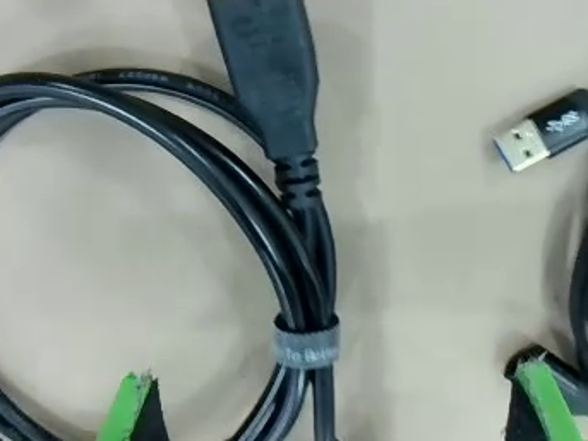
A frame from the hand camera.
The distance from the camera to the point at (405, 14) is 16.7 cm.
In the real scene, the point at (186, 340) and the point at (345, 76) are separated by 9.7 cm, point to point.
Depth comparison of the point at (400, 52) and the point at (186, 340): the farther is the point at (186, 340).
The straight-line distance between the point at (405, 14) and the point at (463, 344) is 10.7 cm.
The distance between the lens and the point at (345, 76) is 17.3 cm.
